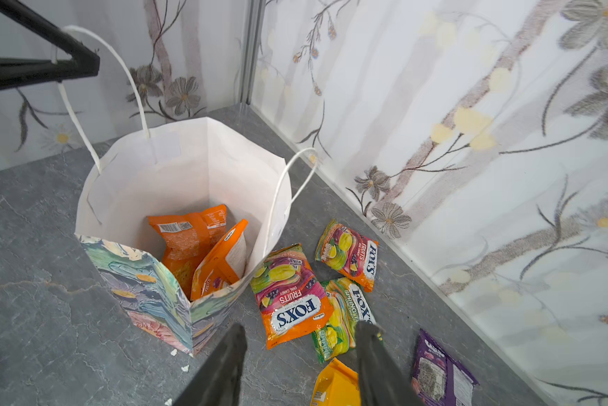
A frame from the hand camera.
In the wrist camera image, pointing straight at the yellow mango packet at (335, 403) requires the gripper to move down.
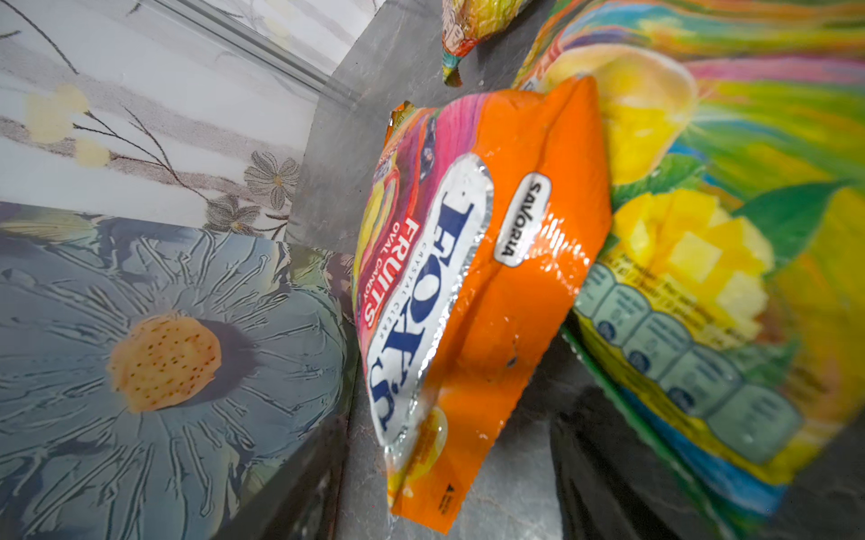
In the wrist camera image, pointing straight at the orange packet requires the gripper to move up.
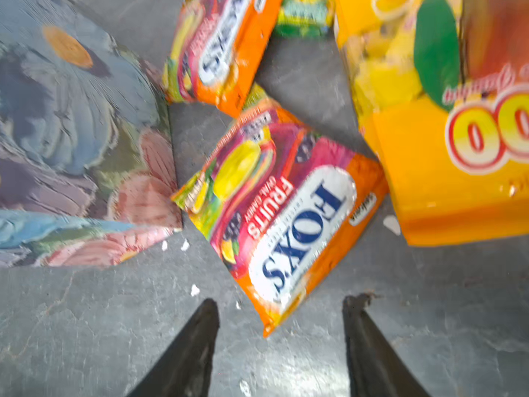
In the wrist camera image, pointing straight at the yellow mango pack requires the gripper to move up.
